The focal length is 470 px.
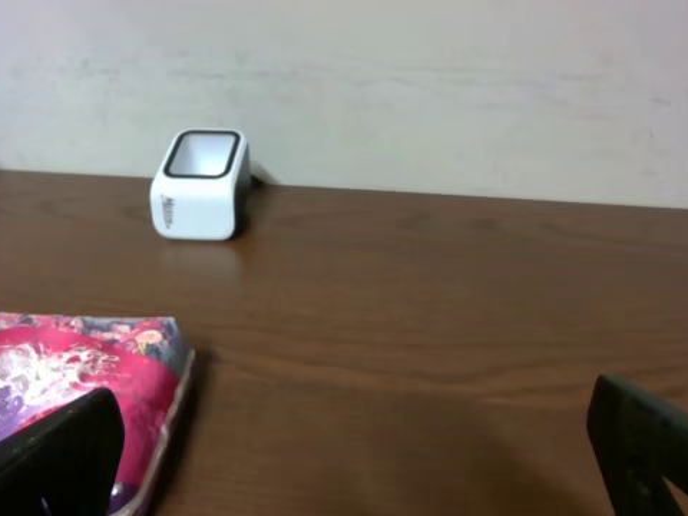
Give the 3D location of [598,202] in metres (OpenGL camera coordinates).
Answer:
(0.326, 0.071, -0.592)

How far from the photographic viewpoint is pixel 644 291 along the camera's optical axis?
0.423m

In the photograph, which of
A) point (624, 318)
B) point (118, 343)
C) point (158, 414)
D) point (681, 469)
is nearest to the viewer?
point (681, 469)

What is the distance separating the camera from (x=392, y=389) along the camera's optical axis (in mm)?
321

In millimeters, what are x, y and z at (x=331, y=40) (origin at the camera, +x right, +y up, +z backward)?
(-14, 251, -534)

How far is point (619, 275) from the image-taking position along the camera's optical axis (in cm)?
44.4

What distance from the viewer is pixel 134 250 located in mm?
480

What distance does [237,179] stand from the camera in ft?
1.575

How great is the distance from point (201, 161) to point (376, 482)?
0.385 metres

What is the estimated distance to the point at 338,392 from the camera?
320mm

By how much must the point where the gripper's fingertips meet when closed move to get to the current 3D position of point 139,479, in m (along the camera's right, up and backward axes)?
(-0.099, -0.073, -0.130)

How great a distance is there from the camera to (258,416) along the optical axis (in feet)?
0.989

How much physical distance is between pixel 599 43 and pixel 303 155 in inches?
14.35

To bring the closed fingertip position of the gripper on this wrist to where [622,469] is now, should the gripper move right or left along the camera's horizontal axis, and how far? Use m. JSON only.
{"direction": "right", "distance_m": 0.052}

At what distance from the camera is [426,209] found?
0.565 meters

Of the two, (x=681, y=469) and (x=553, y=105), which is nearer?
(x=681, y=469)

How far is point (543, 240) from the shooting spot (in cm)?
50.4

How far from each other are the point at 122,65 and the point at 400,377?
1.696 ft

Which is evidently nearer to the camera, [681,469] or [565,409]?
[681,469]

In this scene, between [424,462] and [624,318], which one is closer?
[424,462]

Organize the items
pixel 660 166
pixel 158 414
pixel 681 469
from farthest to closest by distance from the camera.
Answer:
pixel 660 166 → pixel 158 414 → pixel 681 469

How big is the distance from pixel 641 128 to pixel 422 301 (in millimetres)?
366

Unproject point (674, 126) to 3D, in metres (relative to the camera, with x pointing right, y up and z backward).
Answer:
(0.387, 0.153, -0.537)

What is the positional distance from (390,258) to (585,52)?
0.320 m

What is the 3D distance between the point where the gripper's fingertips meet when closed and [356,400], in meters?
0.227

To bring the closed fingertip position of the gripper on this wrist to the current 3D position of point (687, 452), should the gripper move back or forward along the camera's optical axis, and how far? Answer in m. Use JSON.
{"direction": "back", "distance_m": 0.025}

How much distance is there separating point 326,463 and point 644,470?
0.217 meters
